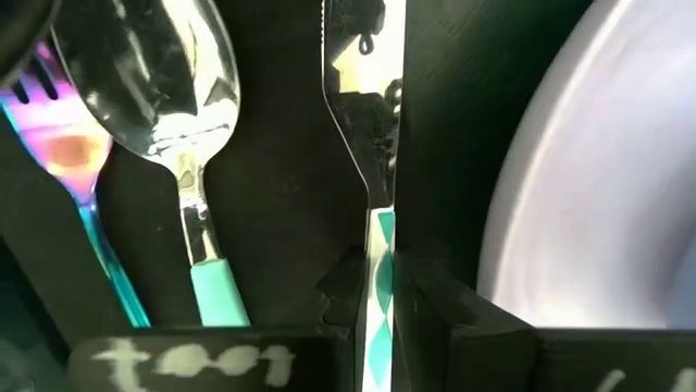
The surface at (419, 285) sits 0.075 m from the camera.
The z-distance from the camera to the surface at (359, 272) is 0.084 m.
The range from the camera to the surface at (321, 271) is 0.116 m.
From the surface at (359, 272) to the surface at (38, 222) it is 0.091 m.
